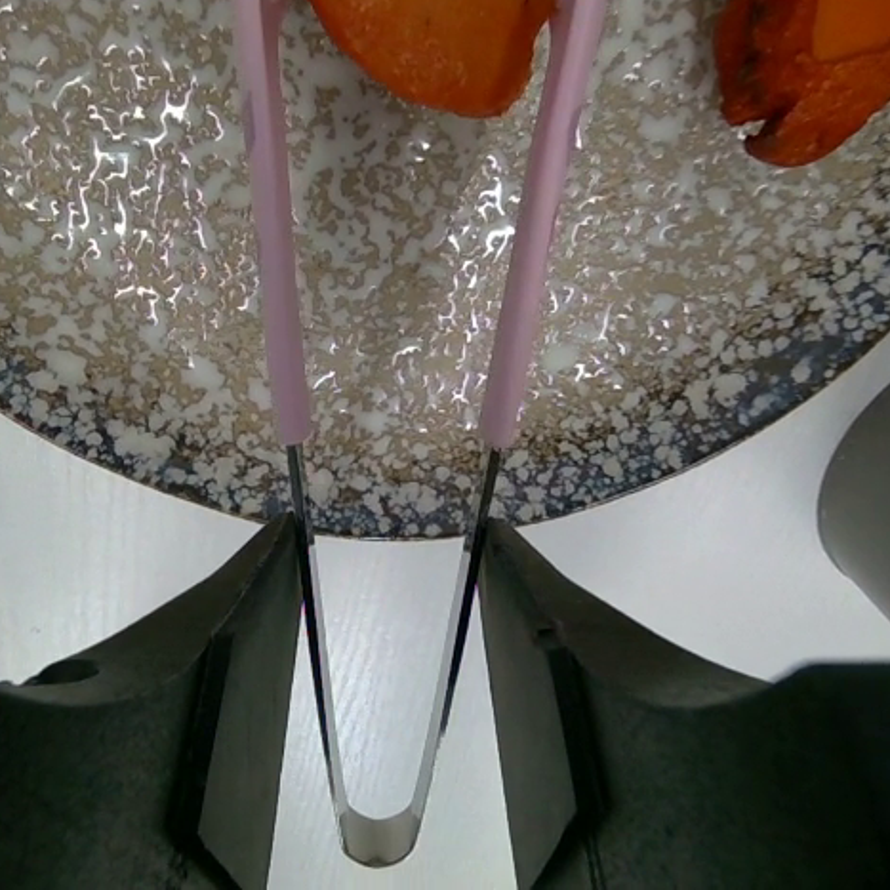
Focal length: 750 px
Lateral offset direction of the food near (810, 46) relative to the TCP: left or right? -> right
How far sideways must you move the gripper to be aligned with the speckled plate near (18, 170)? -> left: 0.081 m
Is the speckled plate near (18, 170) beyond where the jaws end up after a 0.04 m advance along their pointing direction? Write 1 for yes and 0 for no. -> 1
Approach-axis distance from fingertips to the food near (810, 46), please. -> 0.059 m
